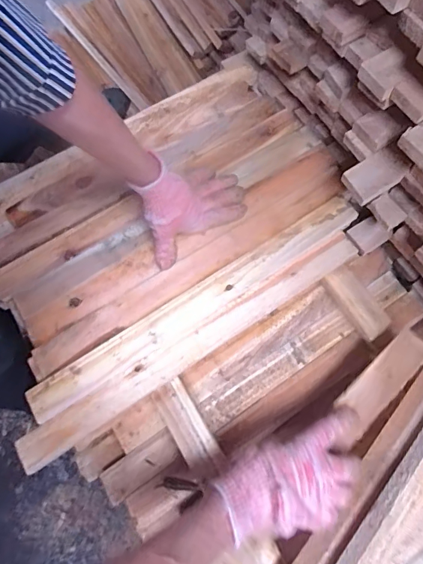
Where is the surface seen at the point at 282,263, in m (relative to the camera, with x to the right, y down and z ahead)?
(0.099, -0.028, 0.583)

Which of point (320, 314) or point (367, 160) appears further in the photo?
point (320, 314)

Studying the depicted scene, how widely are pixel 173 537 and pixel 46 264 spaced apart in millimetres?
370

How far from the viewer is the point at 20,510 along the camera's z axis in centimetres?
117.5

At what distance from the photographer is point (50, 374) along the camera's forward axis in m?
0.564

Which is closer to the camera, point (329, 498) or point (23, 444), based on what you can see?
point (329, 498)

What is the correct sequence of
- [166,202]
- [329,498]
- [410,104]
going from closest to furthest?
[410,104]
[329,498]
[166,202]

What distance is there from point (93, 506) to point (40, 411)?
0.734 metres

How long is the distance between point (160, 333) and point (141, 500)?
21.0 centimetres

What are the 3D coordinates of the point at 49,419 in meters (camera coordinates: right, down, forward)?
(-0.195, 0.162, 0.558)

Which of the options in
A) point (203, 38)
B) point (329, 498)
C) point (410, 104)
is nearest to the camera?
point (410, 104)

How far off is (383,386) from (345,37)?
412 mm

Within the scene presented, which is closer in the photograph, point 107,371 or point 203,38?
point 107,371

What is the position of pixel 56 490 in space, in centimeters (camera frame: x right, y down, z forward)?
(-38.8, 51.6, 118.4)

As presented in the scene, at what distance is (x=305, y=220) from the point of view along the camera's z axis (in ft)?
1.965

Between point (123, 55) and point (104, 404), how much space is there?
0.928m

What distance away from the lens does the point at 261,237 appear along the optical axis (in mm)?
596

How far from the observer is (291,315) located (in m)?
0.639

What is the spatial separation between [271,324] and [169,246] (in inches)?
7.60

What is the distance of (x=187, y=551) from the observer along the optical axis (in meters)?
0.407

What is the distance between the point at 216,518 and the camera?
17.24 inches

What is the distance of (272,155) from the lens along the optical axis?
2.088ft

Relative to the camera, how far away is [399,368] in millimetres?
532
